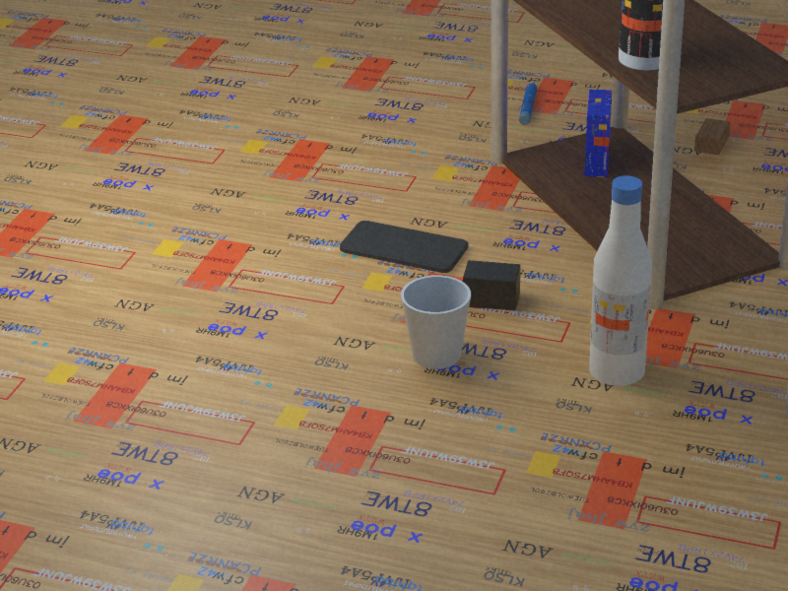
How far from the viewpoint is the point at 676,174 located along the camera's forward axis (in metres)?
2.139

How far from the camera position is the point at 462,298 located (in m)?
1.811

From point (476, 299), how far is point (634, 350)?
0.224 metres

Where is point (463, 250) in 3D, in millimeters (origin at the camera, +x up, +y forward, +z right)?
(54, 2002, 83)

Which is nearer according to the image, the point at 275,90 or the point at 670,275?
the point at 670,275

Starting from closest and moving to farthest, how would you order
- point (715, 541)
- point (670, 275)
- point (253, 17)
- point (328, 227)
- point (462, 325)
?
1. point (715, 541)
2. point (462, 325)
3. point (670, 275)
4. point (328, 227)
5. point (253, 17)

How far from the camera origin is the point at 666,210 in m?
1.827

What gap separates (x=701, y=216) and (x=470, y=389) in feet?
1.472

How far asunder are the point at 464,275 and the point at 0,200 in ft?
2.131

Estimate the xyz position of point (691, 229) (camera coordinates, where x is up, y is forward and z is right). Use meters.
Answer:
(0.081, 2.026, 0.362)

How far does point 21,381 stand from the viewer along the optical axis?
71.49 inches

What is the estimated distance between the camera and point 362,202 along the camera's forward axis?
2119 mm

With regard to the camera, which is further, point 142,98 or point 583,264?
point 142,98

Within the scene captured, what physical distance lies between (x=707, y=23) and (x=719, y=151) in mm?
277

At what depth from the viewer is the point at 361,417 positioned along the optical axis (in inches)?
68.70

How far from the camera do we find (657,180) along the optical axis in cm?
180.7

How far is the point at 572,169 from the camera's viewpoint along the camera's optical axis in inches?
84.95

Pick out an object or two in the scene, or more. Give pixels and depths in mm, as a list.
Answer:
- cup [435,319]: 1765 mm
- box [492,285]: 1888 mm
